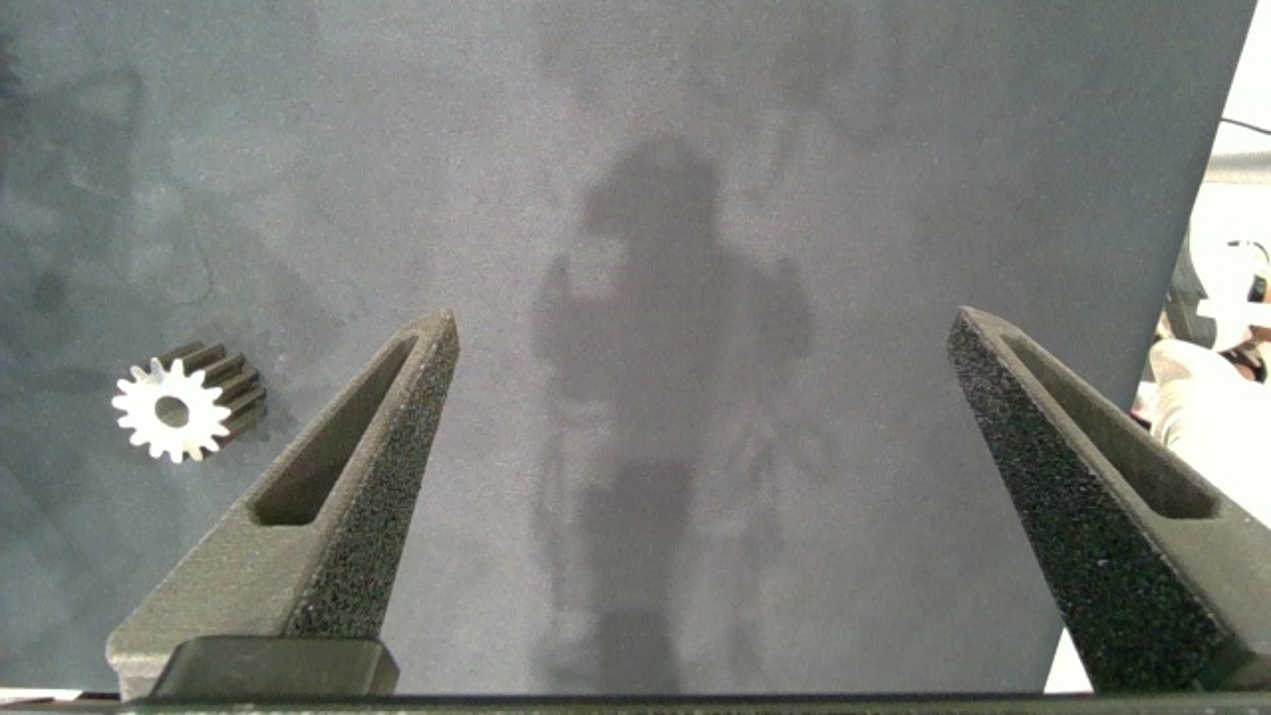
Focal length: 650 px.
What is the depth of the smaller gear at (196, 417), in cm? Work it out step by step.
Real size ≈ 4.7 cm
Edges: (169, 355), (211, 451)
Apparent size = √((211 − 169)² + (451 − 355)²) = 105 px
Depth = focal length × real size / apparent size = 650 × 4.7 / 105 = 29.1 cm
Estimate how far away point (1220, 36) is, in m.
0.284
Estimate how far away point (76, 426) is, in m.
0.322
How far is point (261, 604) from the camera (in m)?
0.066
